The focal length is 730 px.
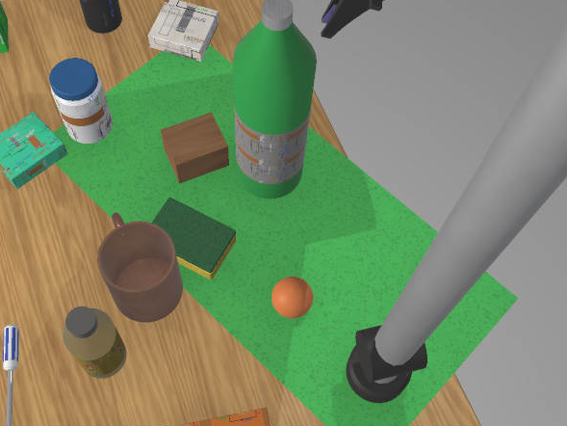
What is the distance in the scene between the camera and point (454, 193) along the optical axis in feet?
5.545

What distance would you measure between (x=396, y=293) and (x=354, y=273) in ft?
0.186

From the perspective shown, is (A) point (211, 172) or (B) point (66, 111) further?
(A) point (211, 172)

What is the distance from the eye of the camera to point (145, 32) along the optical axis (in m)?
1.074

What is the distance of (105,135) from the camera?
3.220 feet

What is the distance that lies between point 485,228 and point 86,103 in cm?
60.7

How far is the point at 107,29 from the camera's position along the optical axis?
41.67 inches

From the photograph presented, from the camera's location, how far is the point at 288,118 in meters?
0.797

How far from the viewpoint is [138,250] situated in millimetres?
885

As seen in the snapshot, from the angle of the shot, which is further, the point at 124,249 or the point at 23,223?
the point at 23,223

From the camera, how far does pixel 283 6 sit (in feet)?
2.304

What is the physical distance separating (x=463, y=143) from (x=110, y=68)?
3.218 feet

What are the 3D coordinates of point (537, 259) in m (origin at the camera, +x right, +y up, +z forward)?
(0.563, -0.103, 1.624)

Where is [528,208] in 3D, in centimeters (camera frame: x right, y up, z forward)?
(13.7, 0.2, 41.0)

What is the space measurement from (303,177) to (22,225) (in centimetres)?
36.6

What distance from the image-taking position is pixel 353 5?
688mm
